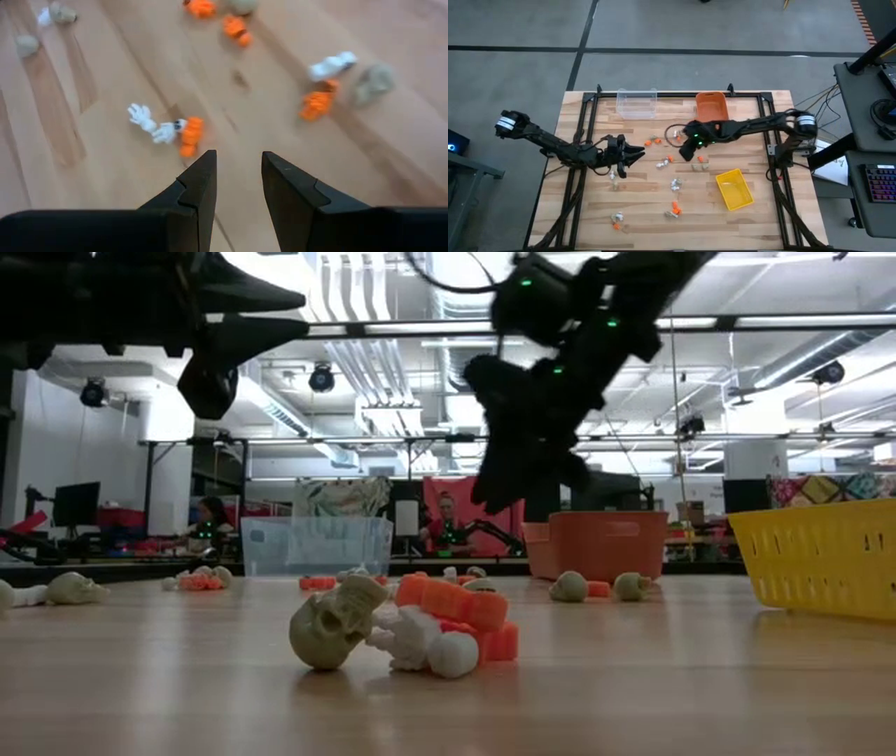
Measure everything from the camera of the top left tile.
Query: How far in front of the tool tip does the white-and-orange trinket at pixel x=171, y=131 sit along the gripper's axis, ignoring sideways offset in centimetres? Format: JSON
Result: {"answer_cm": 8.9}
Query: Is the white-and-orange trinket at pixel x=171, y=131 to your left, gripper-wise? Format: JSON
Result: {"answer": true}
